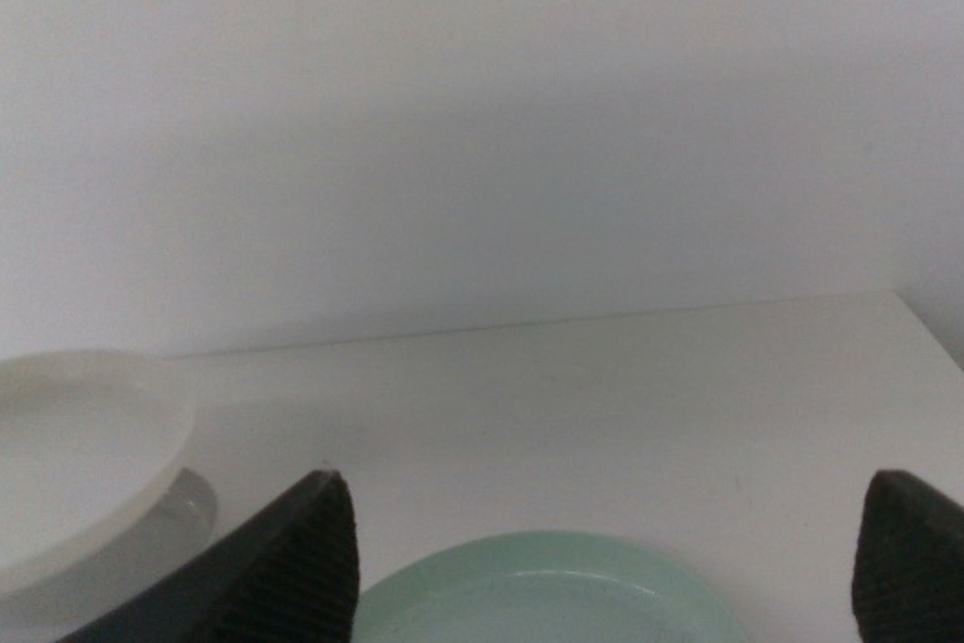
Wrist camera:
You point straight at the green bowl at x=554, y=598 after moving 0 inches left and 7 inches down.
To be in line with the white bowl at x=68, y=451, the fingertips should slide 10 inches left.
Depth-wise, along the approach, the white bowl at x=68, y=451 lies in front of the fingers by 11 inches.
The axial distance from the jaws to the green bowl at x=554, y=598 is 8 inches.
